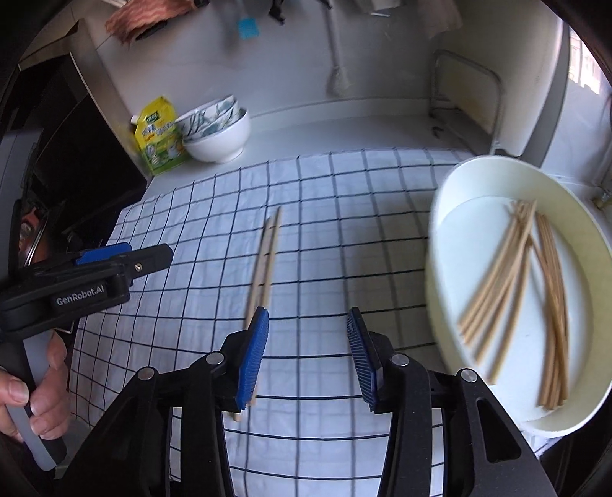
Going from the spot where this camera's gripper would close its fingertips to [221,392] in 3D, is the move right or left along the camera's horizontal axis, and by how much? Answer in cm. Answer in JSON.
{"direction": "left", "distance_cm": 2.9}

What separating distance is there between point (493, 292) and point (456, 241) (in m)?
0.066

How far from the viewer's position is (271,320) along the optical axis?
227 millimetres

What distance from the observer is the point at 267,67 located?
333mm

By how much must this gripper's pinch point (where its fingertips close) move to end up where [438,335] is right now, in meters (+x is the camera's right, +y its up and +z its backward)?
(0.098, -0.020, -0.022)

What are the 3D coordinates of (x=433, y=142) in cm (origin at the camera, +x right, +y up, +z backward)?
(22.5, 21.1, -33.7)

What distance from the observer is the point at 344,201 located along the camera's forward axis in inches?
11.42

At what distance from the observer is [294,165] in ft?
1.047

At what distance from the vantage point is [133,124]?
370 millimetres

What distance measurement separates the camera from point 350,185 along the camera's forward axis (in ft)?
0.989

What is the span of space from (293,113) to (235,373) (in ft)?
1.591

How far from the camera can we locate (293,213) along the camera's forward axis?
0.969 feet

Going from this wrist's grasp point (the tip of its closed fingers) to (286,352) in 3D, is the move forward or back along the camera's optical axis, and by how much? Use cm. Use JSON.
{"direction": "forward", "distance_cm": 7.8}

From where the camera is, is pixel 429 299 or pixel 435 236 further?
pixel 429 299

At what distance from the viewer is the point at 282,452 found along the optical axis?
0.506 ft

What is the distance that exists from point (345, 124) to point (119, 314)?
52.4 cm

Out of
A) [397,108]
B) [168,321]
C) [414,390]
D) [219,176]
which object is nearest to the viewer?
[414,390]

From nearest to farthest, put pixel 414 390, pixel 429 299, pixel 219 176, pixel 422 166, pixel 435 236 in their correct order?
pixel 414 390
pixel 435 236
pixel 429 299
pixel 422 166
pixel 219 176

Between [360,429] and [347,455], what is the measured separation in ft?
0.089

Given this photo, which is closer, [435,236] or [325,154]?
[435,236]

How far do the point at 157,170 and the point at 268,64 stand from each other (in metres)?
0.354

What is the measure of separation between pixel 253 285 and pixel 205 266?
79 mm

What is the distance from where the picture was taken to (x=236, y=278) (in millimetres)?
259

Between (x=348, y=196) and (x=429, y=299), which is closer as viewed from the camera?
(x=429, y=299)

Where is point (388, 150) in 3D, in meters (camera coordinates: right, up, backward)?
(0.115, 0.156, -0.292)

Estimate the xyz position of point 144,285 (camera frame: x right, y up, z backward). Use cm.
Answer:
(-23.9, -3.7, -28.5)

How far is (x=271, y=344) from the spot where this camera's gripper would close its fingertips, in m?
0.101
